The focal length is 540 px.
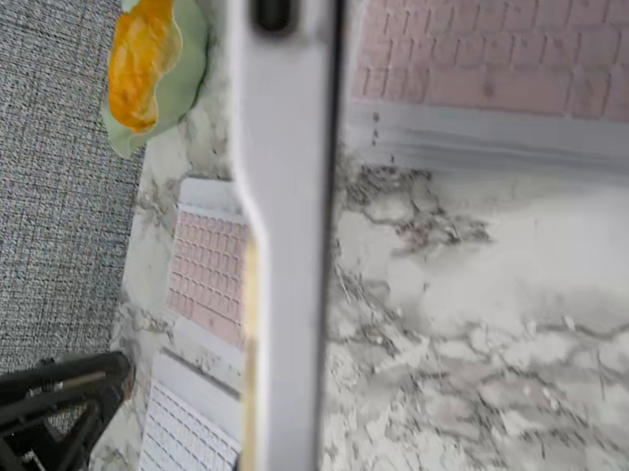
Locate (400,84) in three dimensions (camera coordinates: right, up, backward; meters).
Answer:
(0.051, 0.088, -0.330)

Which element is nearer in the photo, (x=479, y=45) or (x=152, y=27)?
(x=479, y=45)

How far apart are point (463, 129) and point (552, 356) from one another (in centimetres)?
11.4

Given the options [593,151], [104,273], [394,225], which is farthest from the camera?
[104,273]

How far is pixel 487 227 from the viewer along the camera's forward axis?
0.308 m

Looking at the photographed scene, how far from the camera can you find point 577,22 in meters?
0.244

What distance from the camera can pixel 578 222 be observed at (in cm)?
27.0

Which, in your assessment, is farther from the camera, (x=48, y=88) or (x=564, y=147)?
(x=48, y=88)

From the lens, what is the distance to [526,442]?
28.2 centimetres

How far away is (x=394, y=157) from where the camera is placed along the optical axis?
359 millimetres

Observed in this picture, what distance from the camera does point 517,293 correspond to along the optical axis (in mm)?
292

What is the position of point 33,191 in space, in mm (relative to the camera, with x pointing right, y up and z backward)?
(-395, 60, -732)

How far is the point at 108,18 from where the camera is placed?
757 mm

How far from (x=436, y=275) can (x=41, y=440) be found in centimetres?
24.0

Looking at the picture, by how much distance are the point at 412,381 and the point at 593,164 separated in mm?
162

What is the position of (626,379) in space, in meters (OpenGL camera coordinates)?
(0.133, -0.056, -0.249)

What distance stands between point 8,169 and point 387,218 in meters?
0.582

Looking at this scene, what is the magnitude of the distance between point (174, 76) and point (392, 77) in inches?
12.07

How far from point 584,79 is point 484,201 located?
0.288 feet

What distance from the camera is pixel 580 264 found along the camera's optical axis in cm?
26.7

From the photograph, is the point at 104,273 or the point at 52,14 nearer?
the point at 52,14

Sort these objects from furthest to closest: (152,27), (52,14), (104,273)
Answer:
(104,273), (52,14), (152,27)

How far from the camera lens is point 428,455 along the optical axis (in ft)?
1.070
